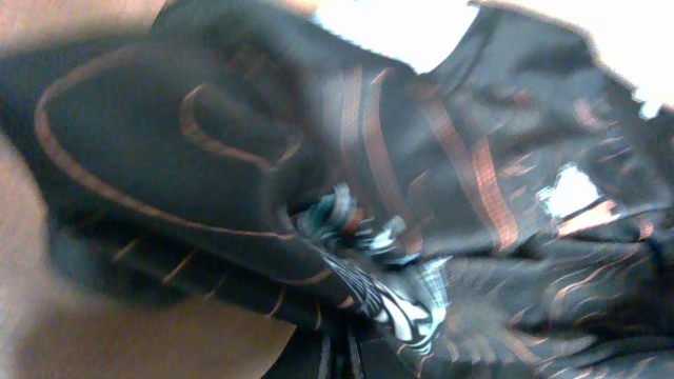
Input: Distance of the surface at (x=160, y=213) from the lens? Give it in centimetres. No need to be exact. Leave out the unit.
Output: 9
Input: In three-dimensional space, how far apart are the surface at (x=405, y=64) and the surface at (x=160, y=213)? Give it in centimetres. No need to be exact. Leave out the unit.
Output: 15
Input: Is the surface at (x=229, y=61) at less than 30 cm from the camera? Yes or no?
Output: Yes
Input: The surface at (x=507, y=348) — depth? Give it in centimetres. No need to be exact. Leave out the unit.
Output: 16
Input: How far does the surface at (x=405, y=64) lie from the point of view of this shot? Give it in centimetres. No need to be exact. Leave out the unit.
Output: 19
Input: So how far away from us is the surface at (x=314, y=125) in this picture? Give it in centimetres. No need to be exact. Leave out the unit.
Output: 14
